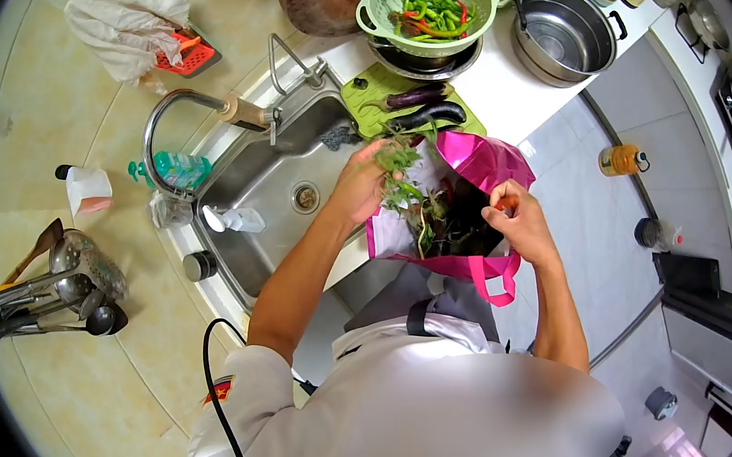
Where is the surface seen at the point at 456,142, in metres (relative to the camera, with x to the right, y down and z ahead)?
(0.152, -0.144, 0.449)

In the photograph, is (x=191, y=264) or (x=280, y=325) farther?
(x=191, y=264)

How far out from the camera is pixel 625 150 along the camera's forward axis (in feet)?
3.054

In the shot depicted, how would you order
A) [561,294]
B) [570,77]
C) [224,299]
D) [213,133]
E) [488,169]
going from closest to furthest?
1. [561,294]
2. [488,169]
3. [570,77]
4. [213,133]
5. [224,299]

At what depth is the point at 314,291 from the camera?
42.4cm

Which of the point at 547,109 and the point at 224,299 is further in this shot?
the point at 224,299

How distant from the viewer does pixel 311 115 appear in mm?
805

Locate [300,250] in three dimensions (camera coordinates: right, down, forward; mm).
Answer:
(-99, 35, 423)

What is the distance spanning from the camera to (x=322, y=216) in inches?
16.51

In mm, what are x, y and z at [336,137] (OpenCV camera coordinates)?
(-94, -282, 857)

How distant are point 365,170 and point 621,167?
1.432 meters

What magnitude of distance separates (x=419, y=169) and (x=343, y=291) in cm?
109.1

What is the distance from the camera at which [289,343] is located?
39.4cm

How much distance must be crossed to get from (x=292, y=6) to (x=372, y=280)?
1.348 metres

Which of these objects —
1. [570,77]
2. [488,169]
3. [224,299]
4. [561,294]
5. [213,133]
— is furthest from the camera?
[224,299]

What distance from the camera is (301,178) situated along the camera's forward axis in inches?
37.23

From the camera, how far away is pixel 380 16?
1.553 ft

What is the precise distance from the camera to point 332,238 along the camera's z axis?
0.426 meters

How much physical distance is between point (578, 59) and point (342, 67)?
0.667 metres

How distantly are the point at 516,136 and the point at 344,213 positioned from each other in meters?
0.452

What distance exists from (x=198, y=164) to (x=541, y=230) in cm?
81.8

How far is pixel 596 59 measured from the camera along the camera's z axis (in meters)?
0.463

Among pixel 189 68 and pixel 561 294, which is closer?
pixel 561 294
